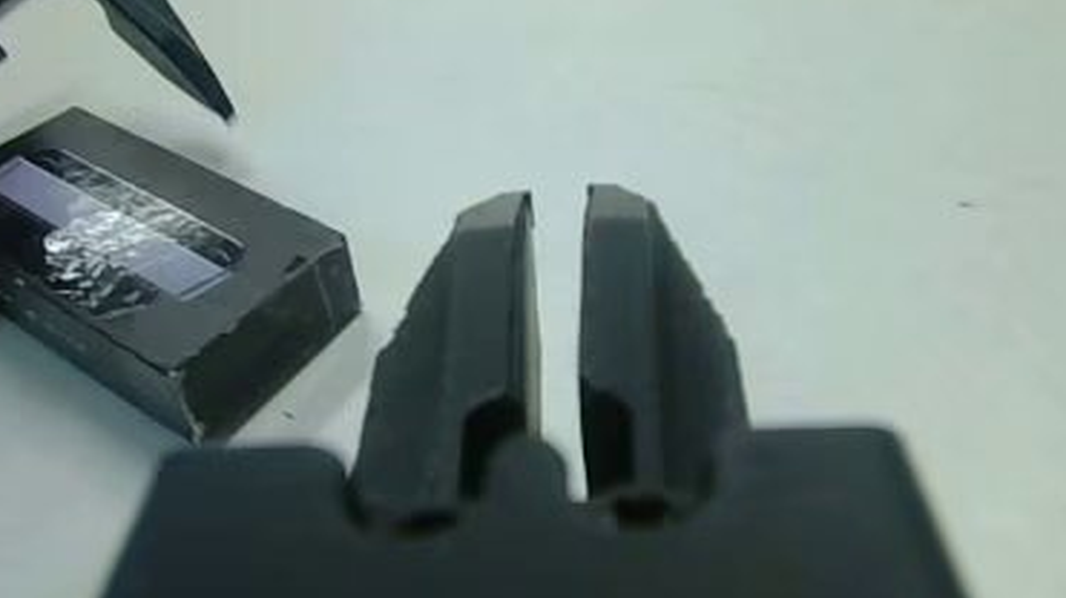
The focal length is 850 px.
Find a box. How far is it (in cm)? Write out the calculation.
Pixel: (159, 274)
Edges: (63, 356), (191, 165)
Apparent size = sqrt((191 - 63)**2 + (356 - 165)**2) = 230 px
Real size ~ 5.8 cm
Distance from the camera = focal length * real size / apparent size = 850 * 5.8 / 230 = 21.4 cm
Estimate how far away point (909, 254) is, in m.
0.227
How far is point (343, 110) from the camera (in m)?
0.294
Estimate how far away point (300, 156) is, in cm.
27.7
